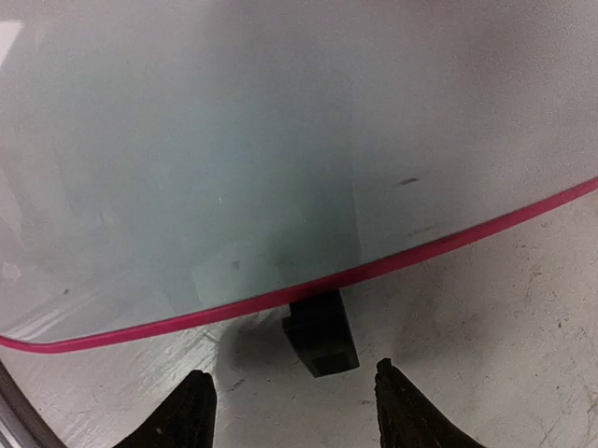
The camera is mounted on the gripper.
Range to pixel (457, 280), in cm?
10
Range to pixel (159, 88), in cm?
11
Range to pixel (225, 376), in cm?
11
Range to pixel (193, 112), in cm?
11
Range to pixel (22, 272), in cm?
11
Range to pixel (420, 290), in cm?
10
